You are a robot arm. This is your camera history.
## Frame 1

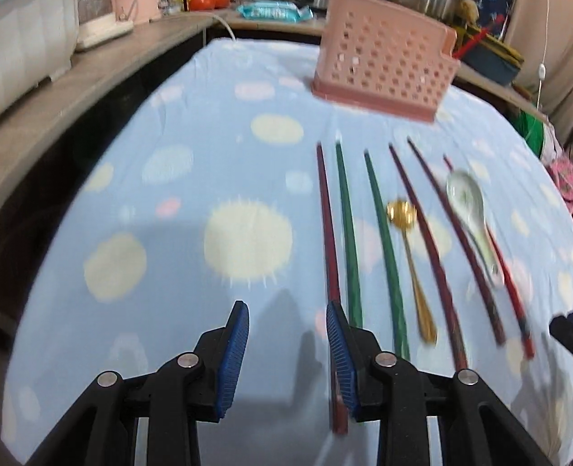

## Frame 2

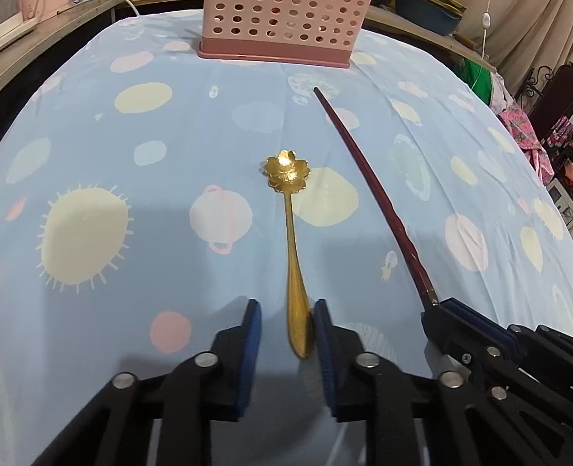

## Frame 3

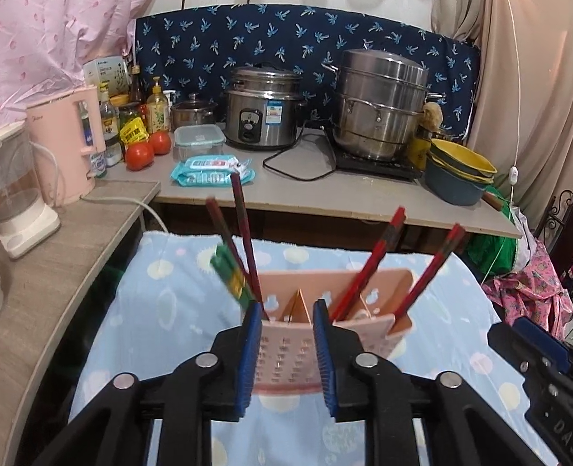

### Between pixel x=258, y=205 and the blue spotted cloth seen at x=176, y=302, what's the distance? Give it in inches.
11.8 inches

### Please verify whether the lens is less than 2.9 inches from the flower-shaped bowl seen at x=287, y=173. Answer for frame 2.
No

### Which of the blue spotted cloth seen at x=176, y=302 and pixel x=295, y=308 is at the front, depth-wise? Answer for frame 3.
Pixel x=295, y=308

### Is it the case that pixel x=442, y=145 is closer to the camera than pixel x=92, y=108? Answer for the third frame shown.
No

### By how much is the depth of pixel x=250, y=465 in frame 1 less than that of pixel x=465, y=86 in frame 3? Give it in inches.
29.4 inches

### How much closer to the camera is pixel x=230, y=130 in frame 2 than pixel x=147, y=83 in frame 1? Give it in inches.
9.1 inches

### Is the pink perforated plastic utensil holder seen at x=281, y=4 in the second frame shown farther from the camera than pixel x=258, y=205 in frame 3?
No

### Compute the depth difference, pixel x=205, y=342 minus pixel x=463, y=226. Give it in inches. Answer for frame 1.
-5.4 inches

